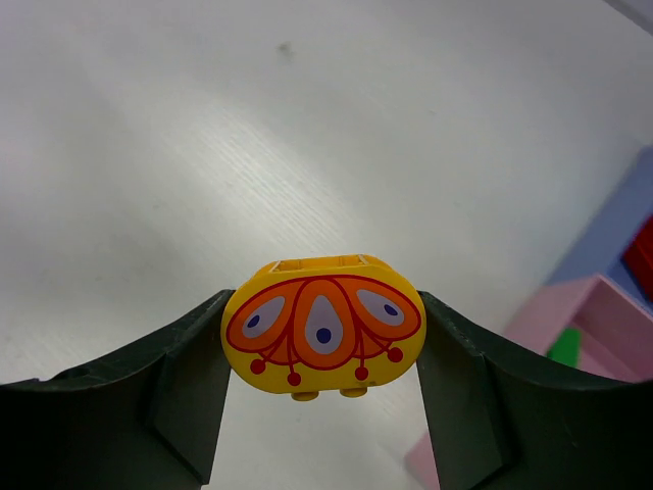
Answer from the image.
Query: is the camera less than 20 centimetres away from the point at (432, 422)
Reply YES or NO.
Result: YES
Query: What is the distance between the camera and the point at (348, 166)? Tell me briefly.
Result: It's roughly 33.1 centimetres from the lens.
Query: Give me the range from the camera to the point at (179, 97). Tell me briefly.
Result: 33.8 centimetres.
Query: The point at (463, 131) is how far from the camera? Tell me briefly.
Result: It's 34.4 centimetres away.
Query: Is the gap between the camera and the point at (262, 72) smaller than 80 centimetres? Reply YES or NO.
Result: YES
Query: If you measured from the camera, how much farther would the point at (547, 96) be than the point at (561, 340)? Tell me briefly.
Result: 8.6 centimetres, approximately.
